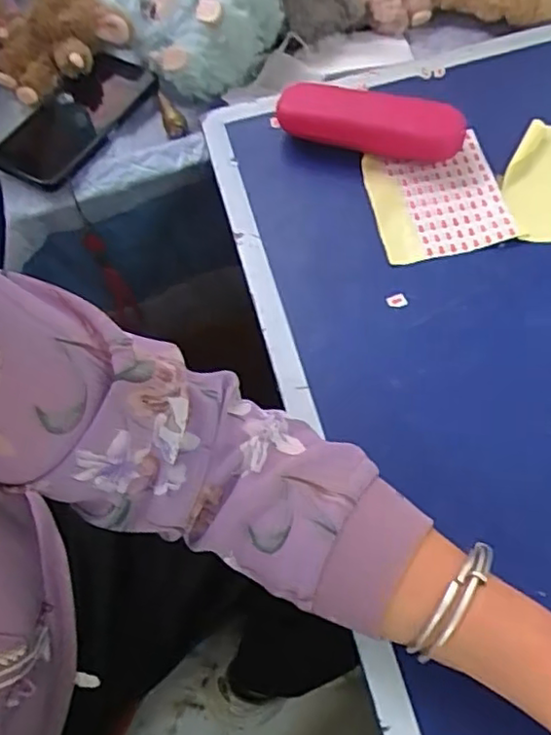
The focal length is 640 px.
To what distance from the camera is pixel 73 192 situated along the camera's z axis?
57.5cm

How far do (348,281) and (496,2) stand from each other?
12.49 inches

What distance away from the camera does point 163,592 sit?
1.838 ft

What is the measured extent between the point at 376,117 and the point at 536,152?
13.6 centimetres

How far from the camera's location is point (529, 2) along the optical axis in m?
0.591

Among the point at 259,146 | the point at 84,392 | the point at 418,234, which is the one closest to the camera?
the point at 84,392

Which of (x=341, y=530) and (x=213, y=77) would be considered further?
(x=213, y=77)

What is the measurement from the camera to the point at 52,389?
0.293m

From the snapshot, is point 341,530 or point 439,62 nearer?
point 341,530

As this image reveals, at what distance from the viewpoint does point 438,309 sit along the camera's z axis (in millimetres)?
463

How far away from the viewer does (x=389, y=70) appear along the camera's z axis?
23.16 inches

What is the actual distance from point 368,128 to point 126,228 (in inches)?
9.46

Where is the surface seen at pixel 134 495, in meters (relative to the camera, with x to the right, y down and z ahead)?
(-0.076, 0.069, 0.347)

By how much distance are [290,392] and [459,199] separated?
0.697ft

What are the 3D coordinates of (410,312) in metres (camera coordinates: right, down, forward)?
(0.098, -0.040, 0.467)

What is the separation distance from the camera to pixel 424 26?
25.21 inches

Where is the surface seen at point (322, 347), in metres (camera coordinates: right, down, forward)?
(0.034, -0.015, 0.466)

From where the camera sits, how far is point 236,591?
1.896 ft

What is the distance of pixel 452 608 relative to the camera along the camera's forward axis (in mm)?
304

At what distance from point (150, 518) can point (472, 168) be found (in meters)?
0.376

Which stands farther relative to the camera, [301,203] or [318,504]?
[301,203]

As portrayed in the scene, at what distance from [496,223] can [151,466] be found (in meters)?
0.322

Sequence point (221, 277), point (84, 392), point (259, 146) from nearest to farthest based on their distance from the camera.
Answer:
point (84, 392), point (259, 146), point (221, 277)
